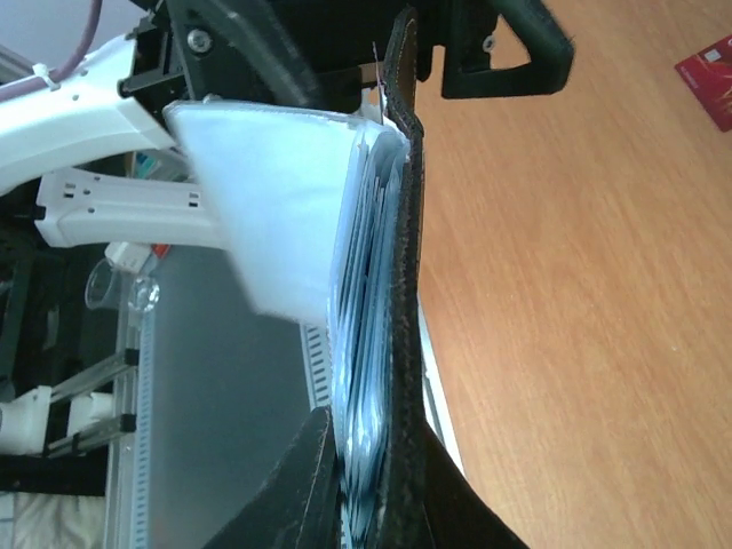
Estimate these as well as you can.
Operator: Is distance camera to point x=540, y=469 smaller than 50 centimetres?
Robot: Yes.
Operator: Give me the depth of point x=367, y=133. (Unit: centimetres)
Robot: 9.8 centimetres.
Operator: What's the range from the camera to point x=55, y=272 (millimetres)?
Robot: 3188 millimetres.
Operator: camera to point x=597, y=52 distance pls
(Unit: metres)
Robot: 0.457 metres.
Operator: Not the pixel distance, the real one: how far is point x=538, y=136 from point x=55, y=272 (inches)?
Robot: 142.5 inches.
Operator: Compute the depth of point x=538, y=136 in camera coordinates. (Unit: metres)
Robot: 0.470 metres.
